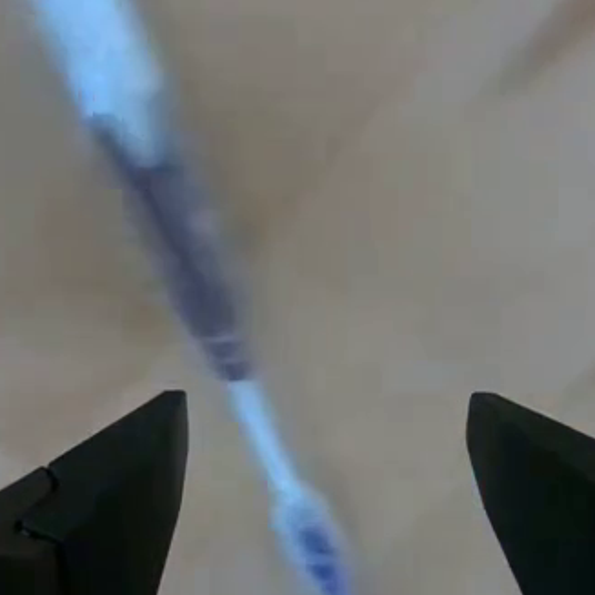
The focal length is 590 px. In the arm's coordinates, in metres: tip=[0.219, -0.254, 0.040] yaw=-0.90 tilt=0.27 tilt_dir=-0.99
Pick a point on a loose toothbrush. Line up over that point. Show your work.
Loose toothbrush: pixel (195, 297)
Spot straight below the gripper: (267, 335)
Gap right in the picture ≈ -0.018 m
Gap up in the picture ≈ 0.011 m
Picture right, in the arm's axes = (cos(yaw), sin(yaw)) = (cos(-0.90), sin(-0.90)) = (0.622, -0.783)
Picture up, in the arm's axes = (-sin(yaw), cos(yaw)) = (0.783, 0.622)
Move = gap right × picture right + gap up × picture up = -0.018 × (0.622, -0.783) + 0.011 × (0.783, 0.622) = (-0.003, 0.021) m
Target = tip + move = (0.219, -0.254) + (-0.003, 0.021) = (0.216, -0.233) m
Length of the move = √((-0.003)² + 0.021²) = 0.021 m
Lined up to begin with (within 0.02 m)? 0.021 ≥ 0.02, so no
